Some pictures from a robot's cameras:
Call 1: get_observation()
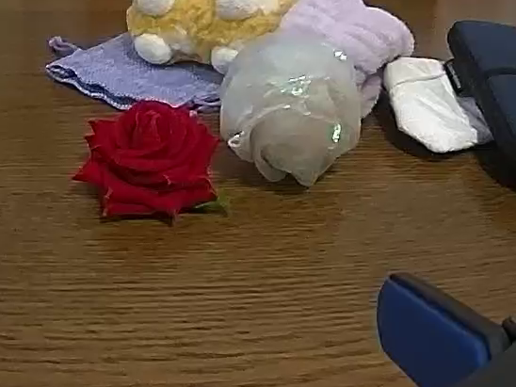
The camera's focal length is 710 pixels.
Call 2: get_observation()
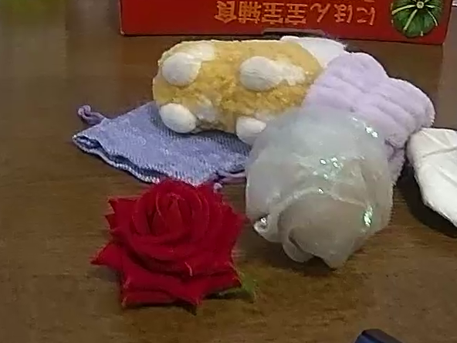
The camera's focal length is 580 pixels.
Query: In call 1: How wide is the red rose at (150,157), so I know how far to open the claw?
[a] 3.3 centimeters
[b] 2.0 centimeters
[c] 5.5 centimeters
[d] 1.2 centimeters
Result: c
